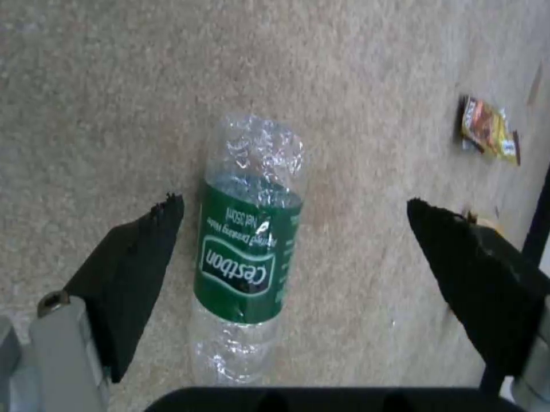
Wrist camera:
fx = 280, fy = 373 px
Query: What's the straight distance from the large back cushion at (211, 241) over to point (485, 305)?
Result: Not in frame.
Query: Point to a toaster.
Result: No toaster in view.
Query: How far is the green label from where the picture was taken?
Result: 0.155 m.
